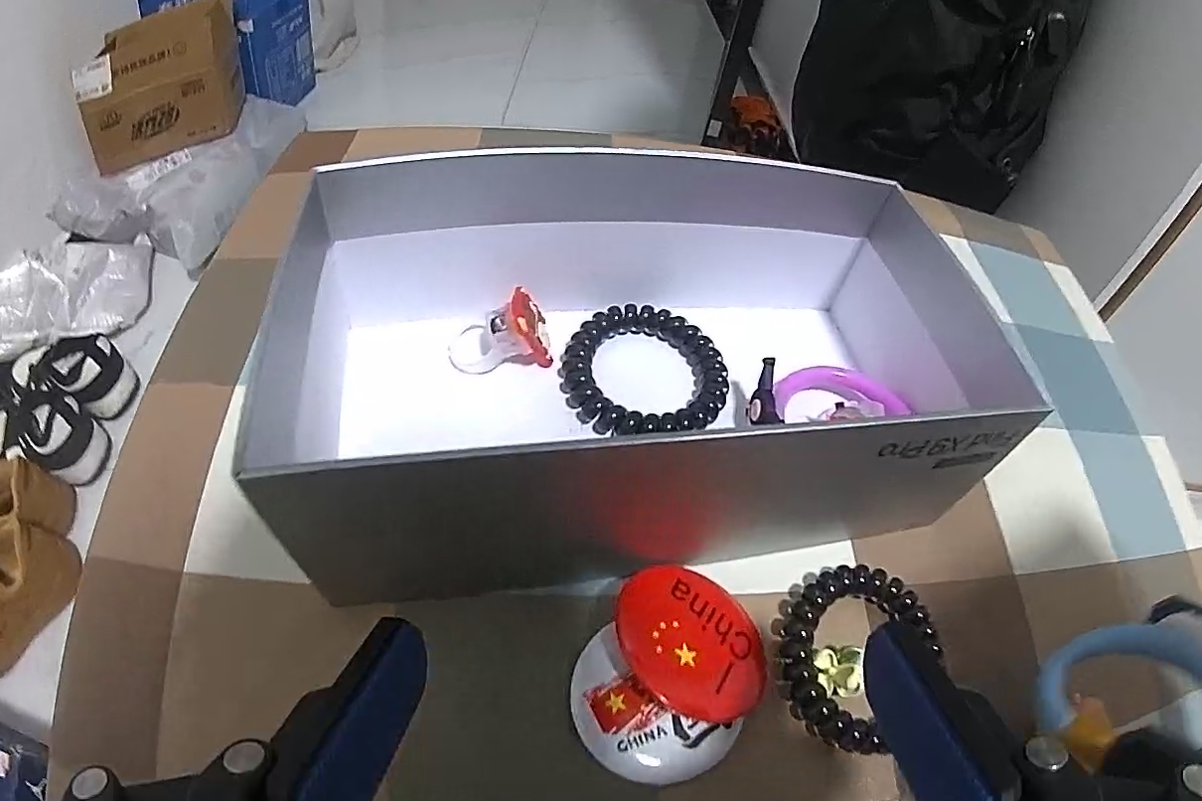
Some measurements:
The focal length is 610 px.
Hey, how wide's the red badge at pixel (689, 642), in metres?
Approximately 0.042m.
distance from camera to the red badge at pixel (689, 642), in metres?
Approximately 0.134m.
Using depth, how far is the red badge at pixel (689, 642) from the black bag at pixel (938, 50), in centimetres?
Approximately 46.8cm.
